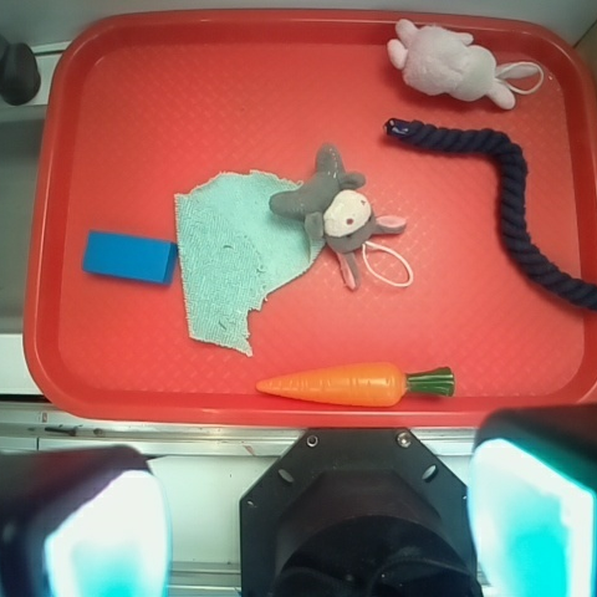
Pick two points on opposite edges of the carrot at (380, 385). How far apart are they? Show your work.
Real size ≈ 12.5 cm
Opposite edges: (256, 385), (454, 385)
Size in the image = 454 − 256 = 198 px
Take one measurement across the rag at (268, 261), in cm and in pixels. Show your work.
Real size ≈ 9.2 cm
Opposite edges: (182, 270), (317, 257)
Size in the image = √((317 − 182)² + (270 − 257)²) = 136 px
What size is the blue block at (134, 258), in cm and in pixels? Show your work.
Real size ≈ 6.4 cm
Opposite edges: (84, 251), (174, 264)
Size in the image = √((174 − 84)² + (264 − 251)²) = 91 px
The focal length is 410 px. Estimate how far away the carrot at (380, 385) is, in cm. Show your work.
Depth = focal length × real size / size in the image = 410 × 12.5 / 198 = 25.9 cm
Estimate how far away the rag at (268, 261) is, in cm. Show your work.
Depth = focal length × real size / size in the image = 410 × 9.2 / 136 = 27.7 cm
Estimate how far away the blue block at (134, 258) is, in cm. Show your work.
Depth = focal length × real size / size in the image = 410 × 6.4 / 91 = 28.8 cm
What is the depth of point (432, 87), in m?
0.27
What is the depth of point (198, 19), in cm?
28.4
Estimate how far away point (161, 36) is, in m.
0.29
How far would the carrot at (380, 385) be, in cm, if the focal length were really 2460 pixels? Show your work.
Depth = focal length × real size / size in the image = 2460 × 12.5 / 198 = 155.3 cm
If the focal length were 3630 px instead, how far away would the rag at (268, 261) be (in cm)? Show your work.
Depth = focal length × real size / size in the image = 3630 × 9.2 / 136 = 245.6 cm
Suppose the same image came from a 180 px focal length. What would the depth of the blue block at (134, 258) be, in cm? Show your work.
Depth = focal length × real size / size in the image = 180 × 6.4 / 91 = 12.7 cm
